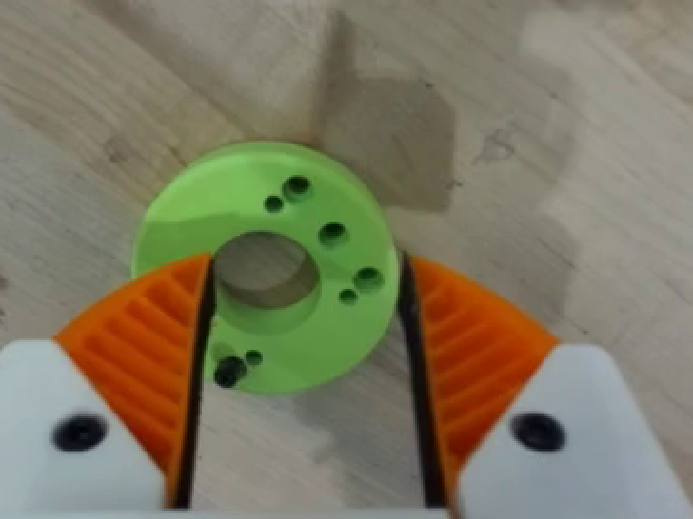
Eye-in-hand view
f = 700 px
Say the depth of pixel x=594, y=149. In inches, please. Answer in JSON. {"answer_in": 9.2}
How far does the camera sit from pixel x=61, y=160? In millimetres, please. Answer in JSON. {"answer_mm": 230}
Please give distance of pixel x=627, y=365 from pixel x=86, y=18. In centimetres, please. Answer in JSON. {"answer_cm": 22.6}
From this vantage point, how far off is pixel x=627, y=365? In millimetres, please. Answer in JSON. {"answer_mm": 269}
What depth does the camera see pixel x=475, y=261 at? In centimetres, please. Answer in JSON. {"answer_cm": 24.9}
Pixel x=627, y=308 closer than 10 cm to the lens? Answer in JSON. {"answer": false}
